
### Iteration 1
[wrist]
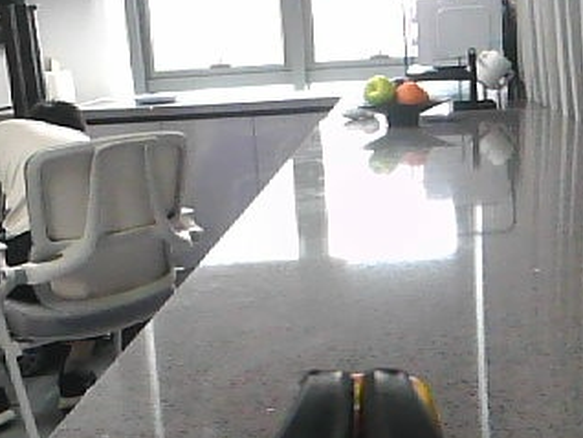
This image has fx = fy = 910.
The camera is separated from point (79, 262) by 86.3 in.
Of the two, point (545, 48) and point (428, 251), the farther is point (545, 48).
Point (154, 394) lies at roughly 23.9 in from the camera.
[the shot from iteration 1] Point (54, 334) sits 91.1 in from the camera.
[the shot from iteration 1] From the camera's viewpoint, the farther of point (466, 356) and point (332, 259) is point (332, 259).

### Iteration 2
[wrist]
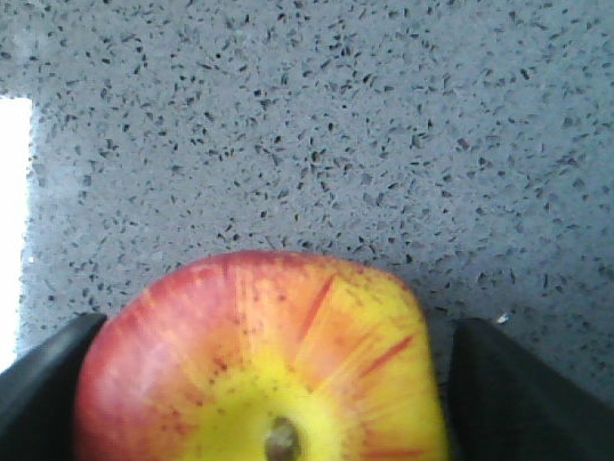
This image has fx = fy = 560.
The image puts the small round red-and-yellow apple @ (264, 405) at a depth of 3.5 in.

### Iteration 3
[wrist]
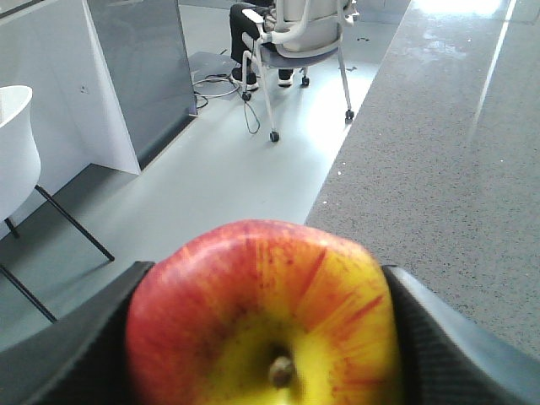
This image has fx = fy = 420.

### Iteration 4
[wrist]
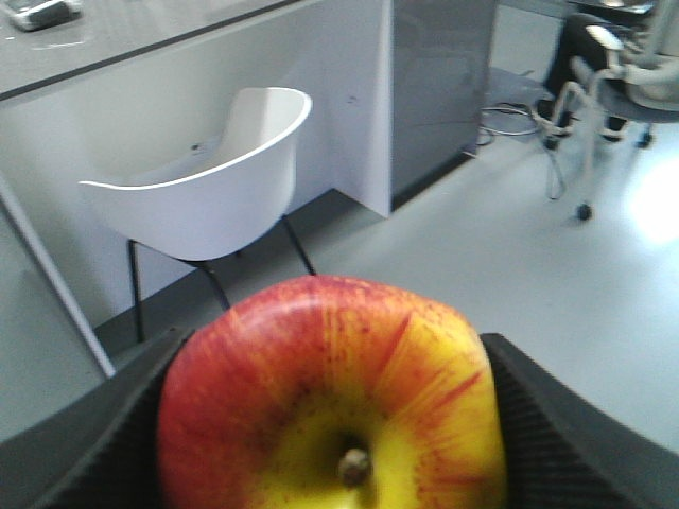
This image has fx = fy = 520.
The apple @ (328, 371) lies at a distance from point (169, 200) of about 40.6 in.
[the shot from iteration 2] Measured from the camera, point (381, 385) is 3.5 in away.
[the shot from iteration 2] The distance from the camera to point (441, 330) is 5.9 in.
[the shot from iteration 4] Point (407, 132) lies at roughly 76.6 in from the camera.
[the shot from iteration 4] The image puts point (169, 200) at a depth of 41.8 in.
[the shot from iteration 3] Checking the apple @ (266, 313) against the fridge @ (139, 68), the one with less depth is the apple.
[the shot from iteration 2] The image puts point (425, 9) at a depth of 6.2 in.
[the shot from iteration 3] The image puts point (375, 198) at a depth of 28.8 in.
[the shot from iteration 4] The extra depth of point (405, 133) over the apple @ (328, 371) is 72.7 in.
